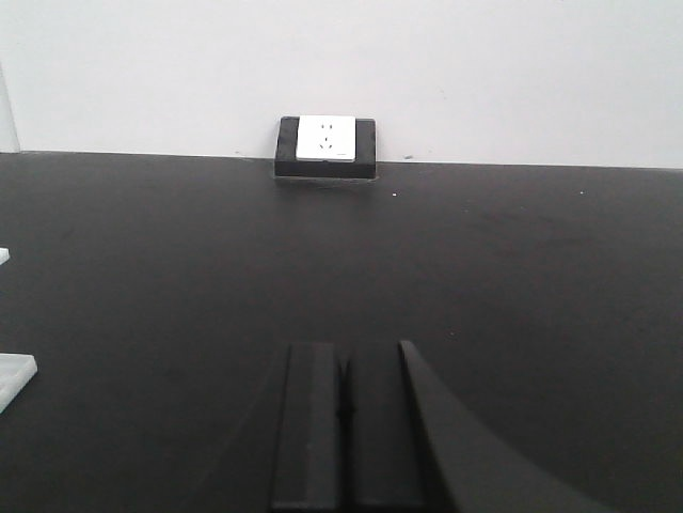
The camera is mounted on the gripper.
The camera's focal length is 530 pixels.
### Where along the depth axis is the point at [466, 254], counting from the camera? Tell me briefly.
About 0.561 m from the camera.

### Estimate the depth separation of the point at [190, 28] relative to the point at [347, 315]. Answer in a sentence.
The gap is 0.328 m.

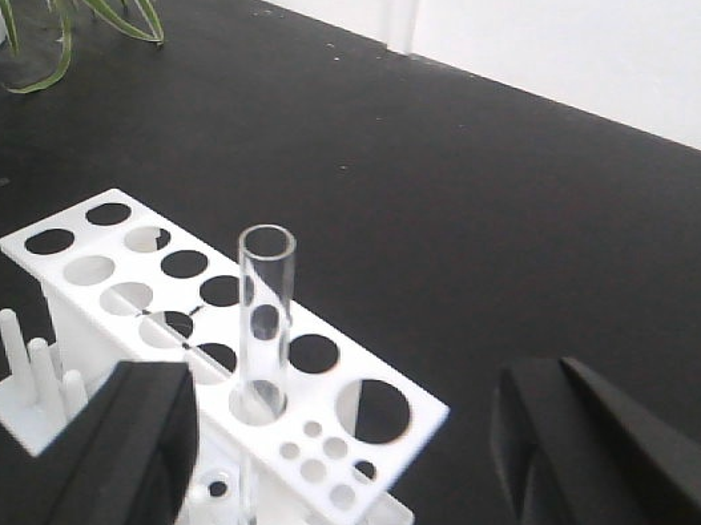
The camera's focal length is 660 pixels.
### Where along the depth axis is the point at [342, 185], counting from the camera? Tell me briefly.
About 0.580 m from the camera.

